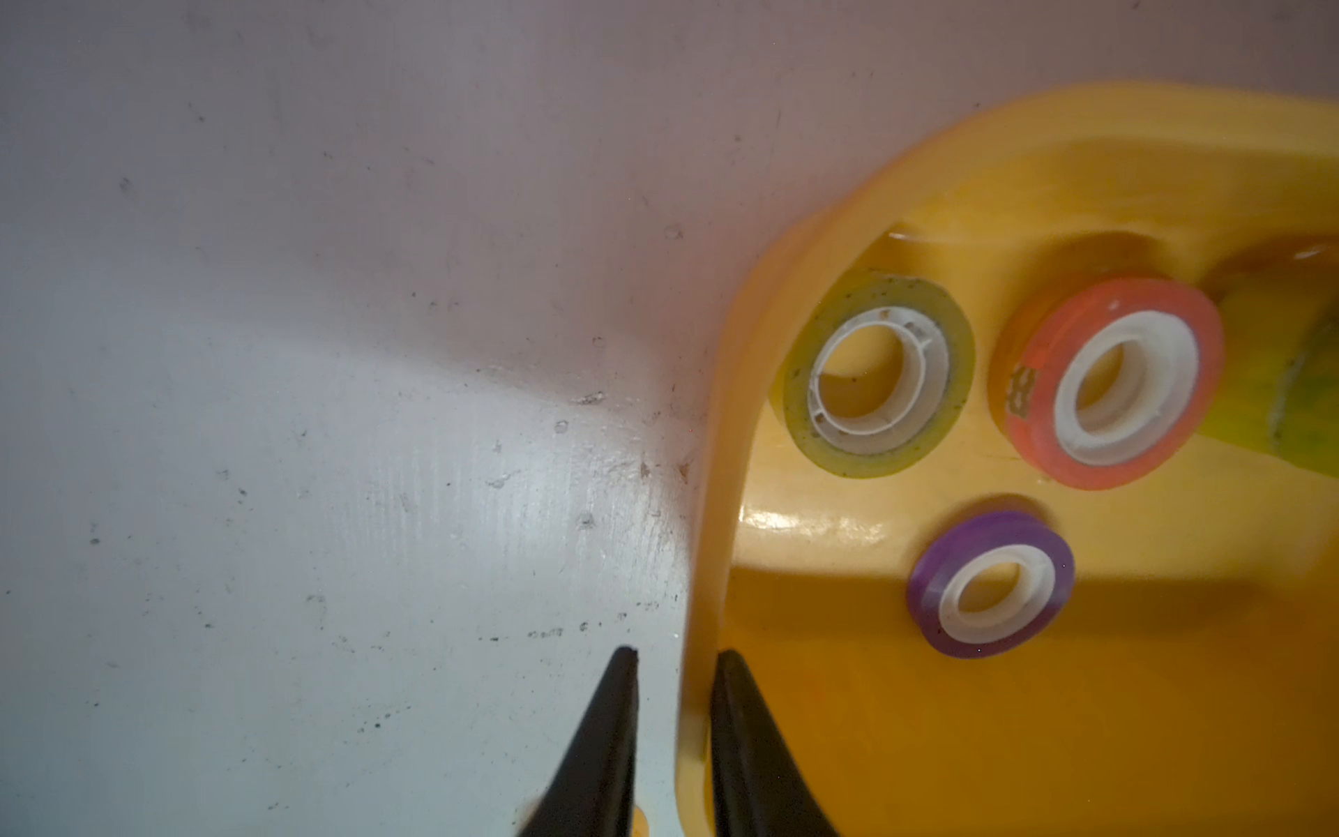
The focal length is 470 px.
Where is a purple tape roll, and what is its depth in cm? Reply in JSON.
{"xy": [925, 586], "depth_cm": 15.7}
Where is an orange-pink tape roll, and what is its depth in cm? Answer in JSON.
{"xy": [1022, 417], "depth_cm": 12.8}
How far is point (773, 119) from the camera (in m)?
0.111
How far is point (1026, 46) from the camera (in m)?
0.109
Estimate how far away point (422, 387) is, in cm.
12.7
